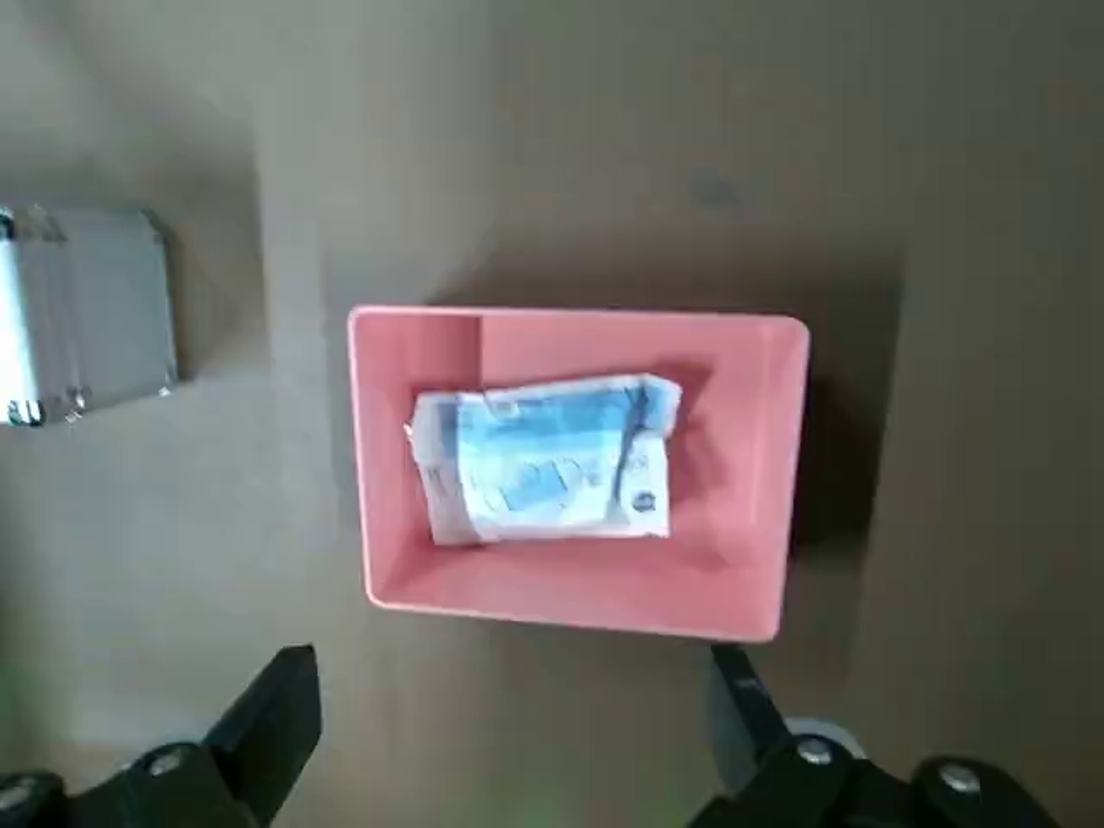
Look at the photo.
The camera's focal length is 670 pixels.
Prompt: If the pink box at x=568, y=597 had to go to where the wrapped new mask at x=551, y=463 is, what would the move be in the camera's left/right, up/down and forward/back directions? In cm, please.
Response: left: 1.4, up: 10.9, forward: 2.0

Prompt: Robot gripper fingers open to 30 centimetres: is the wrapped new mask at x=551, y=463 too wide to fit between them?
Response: No.

